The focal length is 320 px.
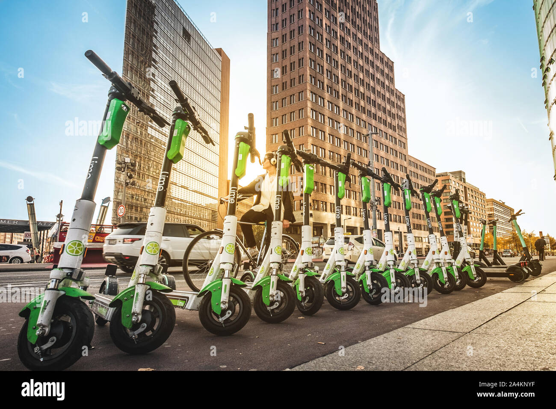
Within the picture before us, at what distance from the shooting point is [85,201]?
260 centimetres

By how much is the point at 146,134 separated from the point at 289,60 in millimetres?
38560

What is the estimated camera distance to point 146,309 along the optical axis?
107 inches

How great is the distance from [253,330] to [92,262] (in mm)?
17224

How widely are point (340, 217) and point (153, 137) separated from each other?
8265 cm

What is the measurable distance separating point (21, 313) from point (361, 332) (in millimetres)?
3027

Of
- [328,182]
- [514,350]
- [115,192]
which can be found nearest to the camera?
[514,350]

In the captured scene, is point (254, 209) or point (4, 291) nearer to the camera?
point (254, 209)

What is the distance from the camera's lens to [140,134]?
2918 inches

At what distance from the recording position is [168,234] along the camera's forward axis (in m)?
11.1

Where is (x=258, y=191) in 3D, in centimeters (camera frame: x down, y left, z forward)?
(-21, 32, 534)

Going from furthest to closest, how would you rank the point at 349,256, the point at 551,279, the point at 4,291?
the point at 349,256 > the point at 551,279 > the point at 4,291

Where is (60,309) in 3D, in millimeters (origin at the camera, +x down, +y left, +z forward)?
(742, 1528, 2268)

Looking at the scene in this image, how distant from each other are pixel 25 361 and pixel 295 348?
199cm

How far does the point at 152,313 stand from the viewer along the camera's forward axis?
2.71m

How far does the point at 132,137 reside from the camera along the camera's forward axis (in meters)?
71.1

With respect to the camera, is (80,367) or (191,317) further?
(191,317)

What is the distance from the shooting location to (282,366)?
235 centimetres

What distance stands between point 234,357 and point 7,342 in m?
2.19

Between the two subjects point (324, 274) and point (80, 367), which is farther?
point (324, 274)

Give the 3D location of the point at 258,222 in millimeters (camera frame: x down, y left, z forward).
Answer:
(301, 330, 5465)

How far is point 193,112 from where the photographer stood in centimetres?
358
